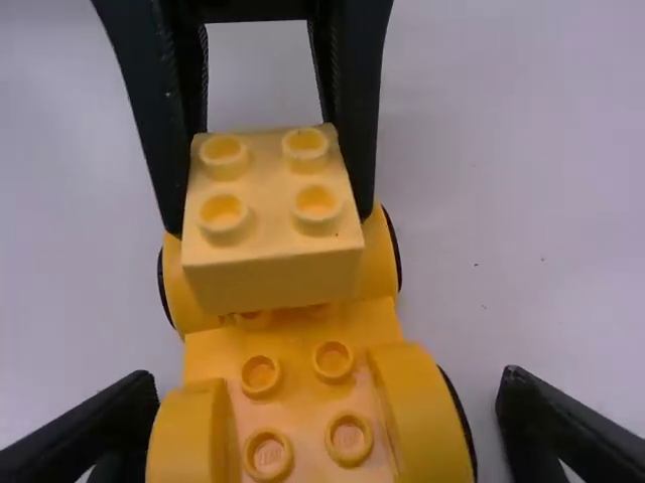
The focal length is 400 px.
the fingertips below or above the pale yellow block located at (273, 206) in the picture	Below.
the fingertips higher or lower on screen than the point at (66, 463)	Higher.
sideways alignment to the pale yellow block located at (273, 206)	0.4 in left.
